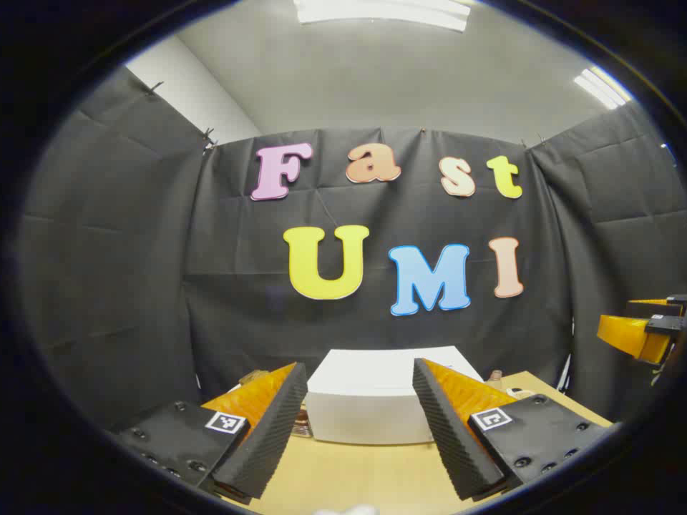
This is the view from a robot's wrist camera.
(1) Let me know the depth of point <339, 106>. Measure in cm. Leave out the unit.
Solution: 205.4
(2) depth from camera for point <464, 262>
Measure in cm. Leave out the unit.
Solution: 94.1
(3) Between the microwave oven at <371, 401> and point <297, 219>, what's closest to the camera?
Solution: microwave oven at <371, 401>
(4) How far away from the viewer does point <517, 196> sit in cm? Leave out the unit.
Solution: 99.7
